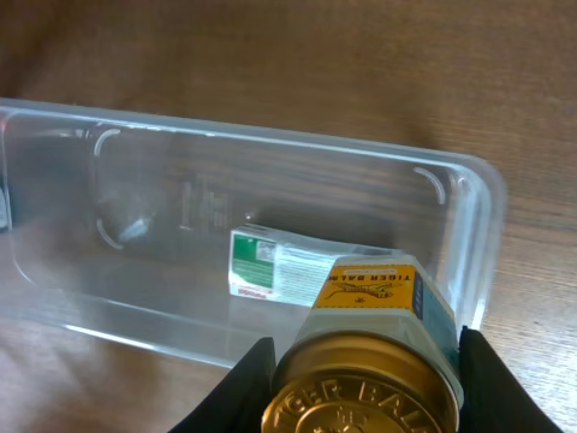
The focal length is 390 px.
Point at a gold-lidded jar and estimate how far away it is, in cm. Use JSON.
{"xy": [357, 385], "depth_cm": 6.9}
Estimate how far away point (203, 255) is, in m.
0.322
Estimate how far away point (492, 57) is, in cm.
25.4
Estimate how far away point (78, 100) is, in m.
0.317
